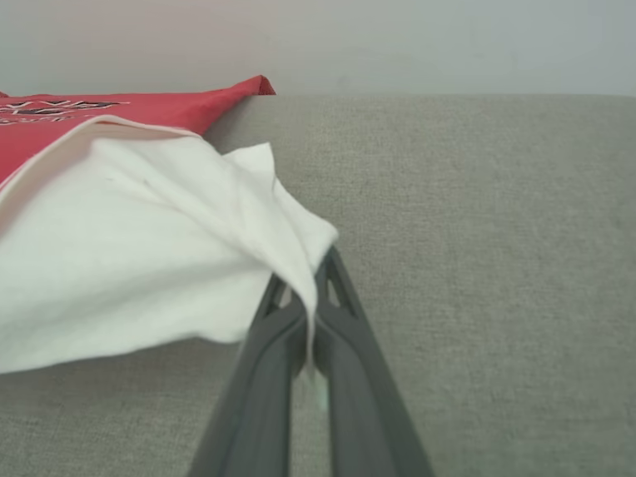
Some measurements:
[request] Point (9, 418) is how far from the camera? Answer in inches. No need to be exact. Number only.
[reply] 6
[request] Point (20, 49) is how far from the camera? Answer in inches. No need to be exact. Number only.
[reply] 20
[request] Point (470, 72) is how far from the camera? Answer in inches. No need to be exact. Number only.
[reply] 19
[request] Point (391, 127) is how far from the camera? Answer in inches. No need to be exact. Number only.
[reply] 12
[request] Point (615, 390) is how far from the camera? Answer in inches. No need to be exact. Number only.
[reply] 7
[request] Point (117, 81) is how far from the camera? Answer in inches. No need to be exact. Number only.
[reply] 21
